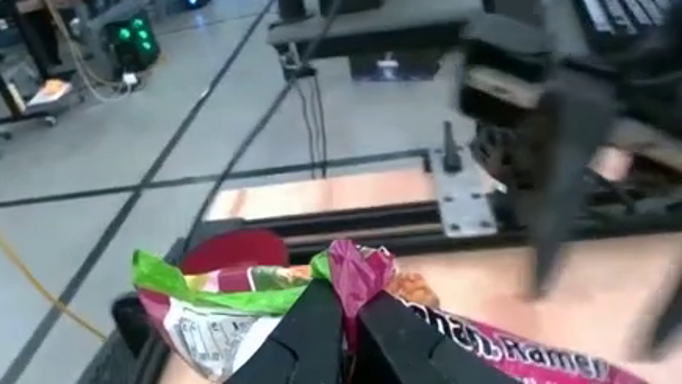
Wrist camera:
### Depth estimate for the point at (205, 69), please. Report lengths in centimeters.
I'd say 405.5 cm.

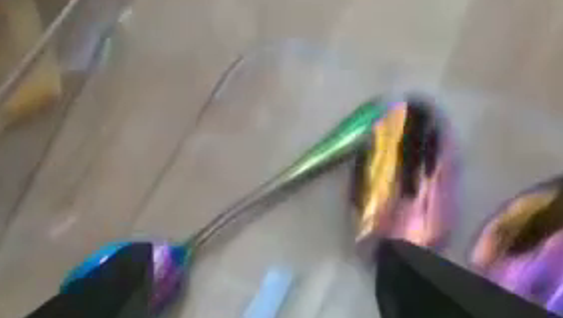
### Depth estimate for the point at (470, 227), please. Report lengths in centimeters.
I'd say 22.4 cm.

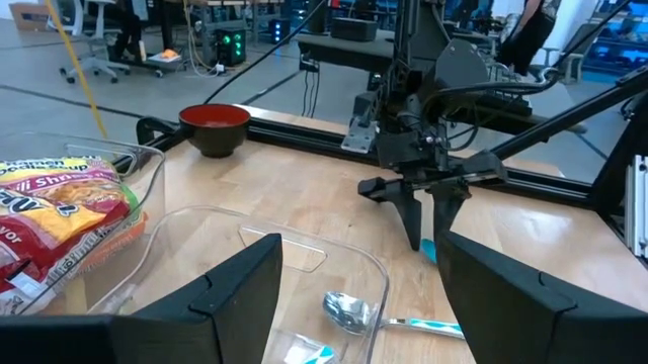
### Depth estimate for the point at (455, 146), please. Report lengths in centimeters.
I'd say 74.0 cm.

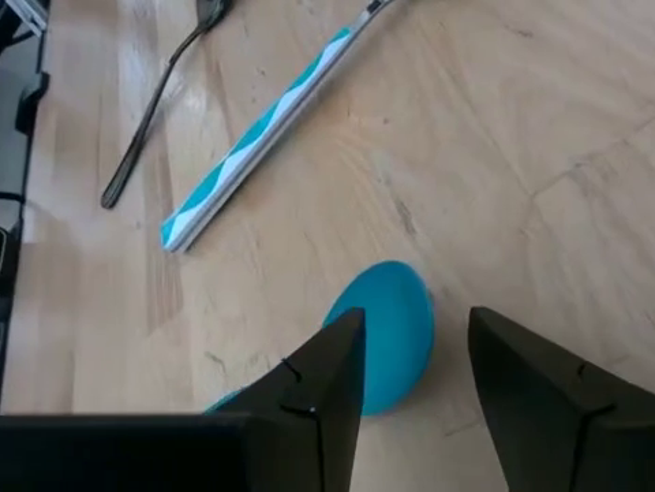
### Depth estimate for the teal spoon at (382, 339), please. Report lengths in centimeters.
I'd say 11.2 cm.

